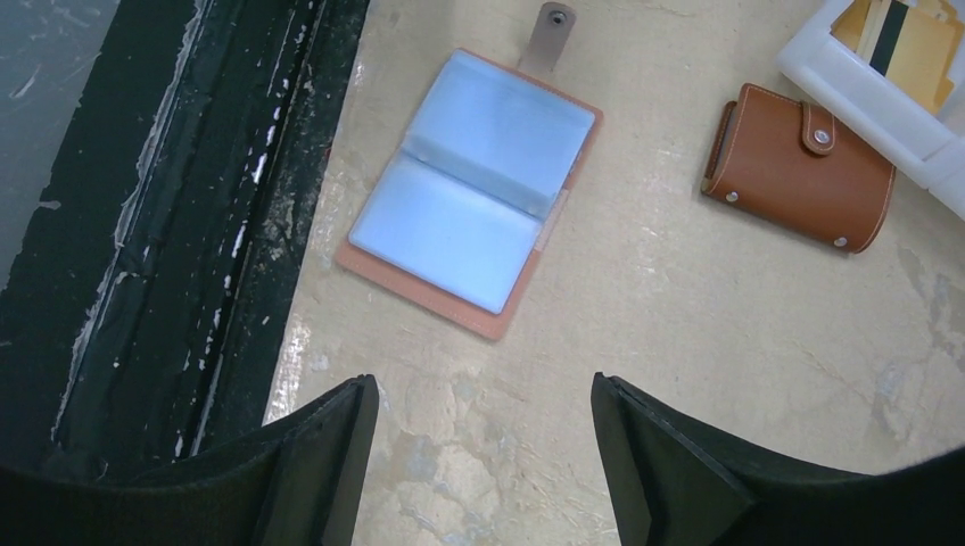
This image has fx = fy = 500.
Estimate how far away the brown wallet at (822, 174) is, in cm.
29.3
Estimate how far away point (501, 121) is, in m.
0.30
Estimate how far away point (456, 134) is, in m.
0.29
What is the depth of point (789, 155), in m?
0.30
